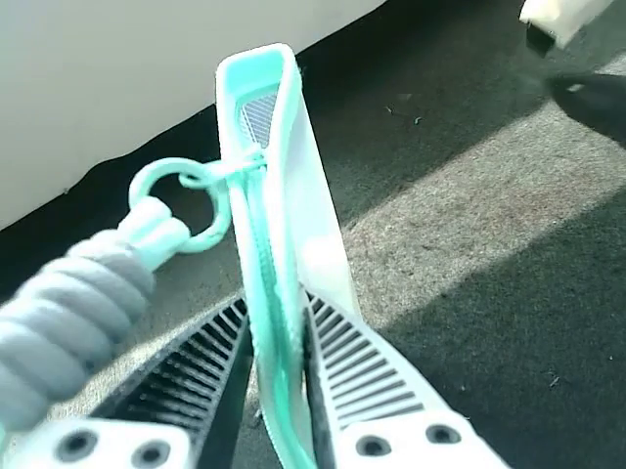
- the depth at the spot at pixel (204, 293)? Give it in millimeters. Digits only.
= 369
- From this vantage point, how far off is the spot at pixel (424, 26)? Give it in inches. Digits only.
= 17.8
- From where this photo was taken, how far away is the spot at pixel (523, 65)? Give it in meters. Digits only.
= 0.388
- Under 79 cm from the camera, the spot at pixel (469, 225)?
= Yes.
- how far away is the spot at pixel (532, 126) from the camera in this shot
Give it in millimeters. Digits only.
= 350
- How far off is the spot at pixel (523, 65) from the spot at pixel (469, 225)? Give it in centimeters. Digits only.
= 17.0
